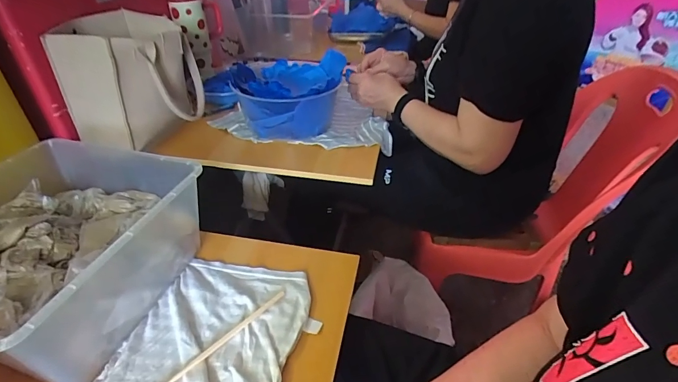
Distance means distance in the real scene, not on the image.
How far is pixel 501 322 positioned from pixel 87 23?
123.1cm

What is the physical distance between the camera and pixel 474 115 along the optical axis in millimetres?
614

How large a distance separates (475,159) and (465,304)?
24.94 inches

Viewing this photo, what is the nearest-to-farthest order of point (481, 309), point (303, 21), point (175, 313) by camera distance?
point (175, 313)
point (481, 309)
point (303, 21)

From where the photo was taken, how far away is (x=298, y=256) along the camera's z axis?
0.560 metres

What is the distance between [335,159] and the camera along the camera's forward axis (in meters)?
0.717

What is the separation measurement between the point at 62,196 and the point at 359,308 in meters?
0.570

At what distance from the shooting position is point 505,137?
0.628 m

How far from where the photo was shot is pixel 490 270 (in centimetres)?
83.3

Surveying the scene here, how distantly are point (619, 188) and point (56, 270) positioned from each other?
876mm

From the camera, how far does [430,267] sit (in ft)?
2.899

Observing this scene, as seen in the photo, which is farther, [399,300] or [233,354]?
[399,300]

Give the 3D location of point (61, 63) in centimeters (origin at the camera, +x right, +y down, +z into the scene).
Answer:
(-48.7, -22.4, 63.0)

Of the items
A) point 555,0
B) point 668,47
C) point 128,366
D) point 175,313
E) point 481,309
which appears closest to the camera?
point 128,366

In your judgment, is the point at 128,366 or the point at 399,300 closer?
the point at 128,366

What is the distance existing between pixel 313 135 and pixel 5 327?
55.8cm

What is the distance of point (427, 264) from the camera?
2.916ft

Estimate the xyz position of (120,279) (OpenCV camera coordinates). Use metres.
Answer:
(-0.278, 0.112, 0.452)

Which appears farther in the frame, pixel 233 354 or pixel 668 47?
pixel 668 47

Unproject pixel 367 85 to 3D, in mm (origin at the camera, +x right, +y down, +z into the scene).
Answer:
(59, -223, 798)

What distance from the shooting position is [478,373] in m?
0.345

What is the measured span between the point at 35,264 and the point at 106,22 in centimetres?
51.1

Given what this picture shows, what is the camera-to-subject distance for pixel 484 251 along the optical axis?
828mm
